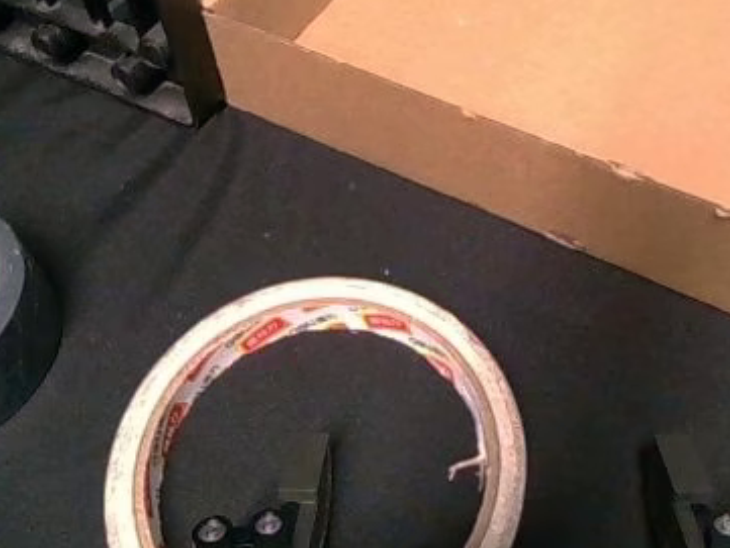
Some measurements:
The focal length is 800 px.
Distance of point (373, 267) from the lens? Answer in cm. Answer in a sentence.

The camera is separated from point (373, 267) by 21.9 cm.

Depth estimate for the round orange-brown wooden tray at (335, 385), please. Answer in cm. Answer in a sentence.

I can't see the round orange-brown wooden tray here.

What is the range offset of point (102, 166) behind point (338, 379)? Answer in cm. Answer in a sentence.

The distance from the camera to point (102, 166) exceeds that to point (338, 379) by 4.3 cm.

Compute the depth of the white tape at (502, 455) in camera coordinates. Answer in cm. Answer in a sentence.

The estimated depth of the white tape at (502, 455) from the camera is 18.2 cm.

